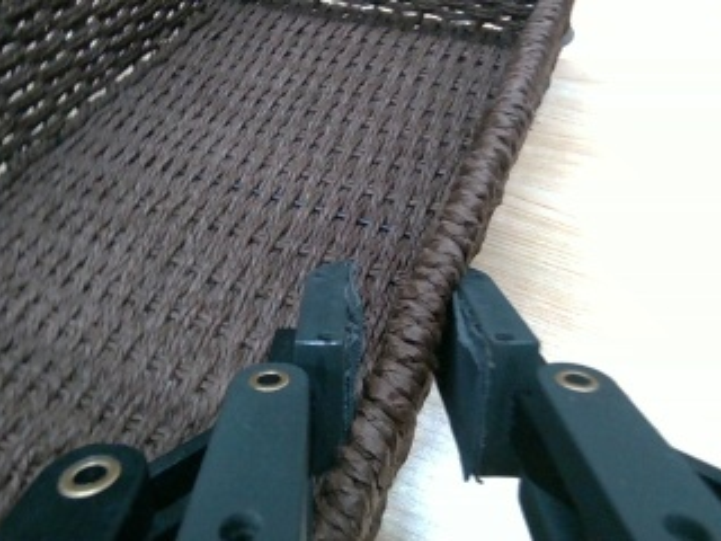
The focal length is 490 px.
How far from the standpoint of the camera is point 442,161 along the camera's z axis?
0.245m

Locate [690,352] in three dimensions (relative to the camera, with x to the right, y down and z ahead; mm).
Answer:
(138, 34, 205)

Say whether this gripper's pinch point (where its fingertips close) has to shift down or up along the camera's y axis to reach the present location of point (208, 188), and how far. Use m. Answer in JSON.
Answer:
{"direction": "up", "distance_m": 0.048}

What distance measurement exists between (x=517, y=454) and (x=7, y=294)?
0.226m

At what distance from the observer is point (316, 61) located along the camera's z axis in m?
0.301

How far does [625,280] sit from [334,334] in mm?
195

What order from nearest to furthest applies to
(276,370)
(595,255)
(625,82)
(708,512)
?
(708,512) → (276,370) → (595,255) → (625,82)

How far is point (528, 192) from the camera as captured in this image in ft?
0.852

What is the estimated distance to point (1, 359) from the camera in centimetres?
19.3

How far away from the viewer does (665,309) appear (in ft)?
0.712

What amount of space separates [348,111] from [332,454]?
22.8 centimetres

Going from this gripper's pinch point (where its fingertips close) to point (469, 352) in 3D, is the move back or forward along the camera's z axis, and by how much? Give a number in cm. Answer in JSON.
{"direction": "back", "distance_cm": 3.2}

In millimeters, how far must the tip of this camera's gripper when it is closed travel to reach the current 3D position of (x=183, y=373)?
110

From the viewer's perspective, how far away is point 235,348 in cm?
19.2

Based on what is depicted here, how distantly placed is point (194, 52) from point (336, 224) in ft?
0.573

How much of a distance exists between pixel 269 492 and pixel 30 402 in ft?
0.574

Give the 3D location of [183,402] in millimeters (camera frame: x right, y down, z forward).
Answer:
(-65, 48, 178)

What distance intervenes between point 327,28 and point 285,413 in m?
0.315

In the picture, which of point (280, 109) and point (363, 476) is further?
point (280, 109)

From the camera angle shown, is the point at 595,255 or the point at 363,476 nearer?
the point at 363,476

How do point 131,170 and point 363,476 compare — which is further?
point 131,170

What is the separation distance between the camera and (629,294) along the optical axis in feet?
0.729

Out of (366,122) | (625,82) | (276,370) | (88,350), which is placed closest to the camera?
(276,370)

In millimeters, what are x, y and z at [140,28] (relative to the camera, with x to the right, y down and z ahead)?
(-135, -149, 297)

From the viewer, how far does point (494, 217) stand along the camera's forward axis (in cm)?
25.1

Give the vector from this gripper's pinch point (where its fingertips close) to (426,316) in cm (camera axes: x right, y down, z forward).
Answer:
(0.5, 0.2, -2.0)

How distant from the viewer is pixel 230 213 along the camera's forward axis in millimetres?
233
